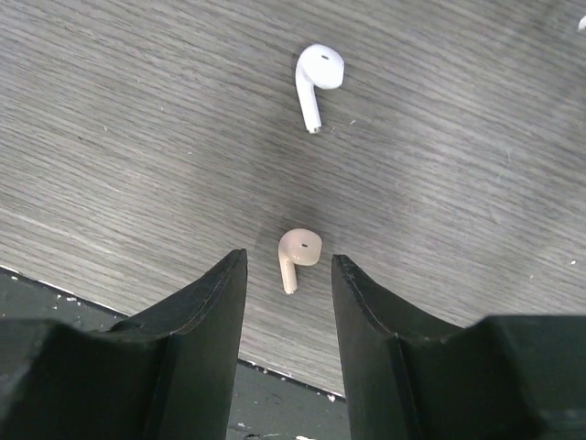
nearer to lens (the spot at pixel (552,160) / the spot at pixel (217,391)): the spot at pixel (217,391)
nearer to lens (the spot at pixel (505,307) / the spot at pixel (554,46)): the spot at pixel (554,46)
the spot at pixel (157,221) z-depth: 6.3 in
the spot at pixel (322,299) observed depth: 6.6 in
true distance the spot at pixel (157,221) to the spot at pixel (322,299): 3.3 in
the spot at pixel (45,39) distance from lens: 5.6 in
